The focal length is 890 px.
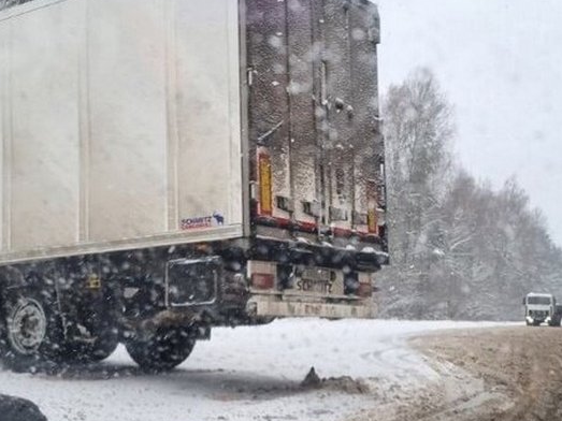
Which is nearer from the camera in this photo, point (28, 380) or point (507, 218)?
point (28, 380)

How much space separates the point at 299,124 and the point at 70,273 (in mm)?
2699

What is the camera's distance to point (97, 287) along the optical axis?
28.0 ft

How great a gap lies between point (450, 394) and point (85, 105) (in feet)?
15.1

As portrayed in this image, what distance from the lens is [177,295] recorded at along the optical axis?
7701 mm

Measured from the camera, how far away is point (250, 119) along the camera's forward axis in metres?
7.49

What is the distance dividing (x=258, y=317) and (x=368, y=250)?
67.1 inches

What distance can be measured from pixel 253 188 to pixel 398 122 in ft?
22.0

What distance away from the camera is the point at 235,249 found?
7514 millimetres

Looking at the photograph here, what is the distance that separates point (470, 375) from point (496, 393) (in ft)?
6.26

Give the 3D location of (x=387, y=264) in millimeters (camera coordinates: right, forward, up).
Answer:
(1144, 9551, -584)

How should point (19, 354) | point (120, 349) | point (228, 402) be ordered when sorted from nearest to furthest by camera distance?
1. point (228, 402)
2. point (19, 354)
3. point (120, 349)

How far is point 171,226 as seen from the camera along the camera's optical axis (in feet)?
25.3

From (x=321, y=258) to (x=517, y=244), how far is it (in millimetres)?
8449

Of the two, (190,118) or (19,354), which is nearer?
(190,118)

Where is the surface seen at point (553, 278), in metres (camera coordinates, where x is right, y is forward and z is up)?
(5.60, 18.25, -1.40)

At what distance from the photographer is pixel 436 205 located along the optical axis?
13.8m

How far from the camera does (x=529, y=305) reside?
22442 millimetres

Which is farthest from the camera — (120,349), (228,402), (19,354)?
(120,349)

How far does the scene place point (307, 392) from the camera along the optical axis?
27.1ft

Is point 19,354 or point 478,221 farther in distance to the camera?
point 478,221

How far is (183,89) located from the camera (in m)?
7.74

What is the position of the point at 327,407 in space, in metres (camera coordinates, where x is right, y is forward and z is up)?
(0.39, 7.42, -1.66)
